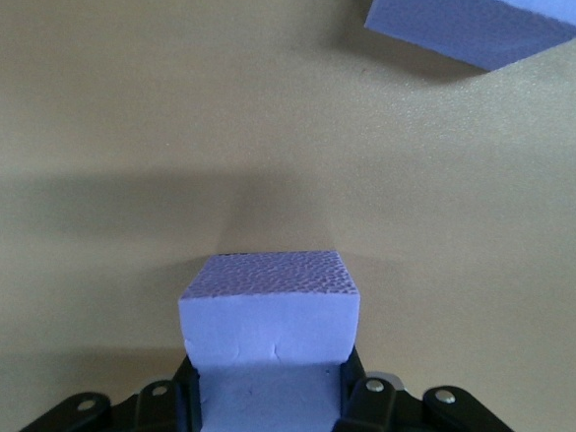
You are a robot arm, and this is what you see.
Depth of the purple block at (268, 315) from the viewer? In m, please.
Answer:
0.129 m
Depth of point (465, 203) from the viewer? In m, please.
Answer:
0.174 m
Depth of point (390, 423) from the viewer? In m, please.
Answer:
0.099 m
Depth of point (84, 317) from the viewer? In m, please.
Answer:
0.194 m
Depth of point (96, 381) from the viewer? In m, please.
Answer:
0.201 m
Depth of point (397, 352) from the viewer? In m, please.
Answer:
0.190 m
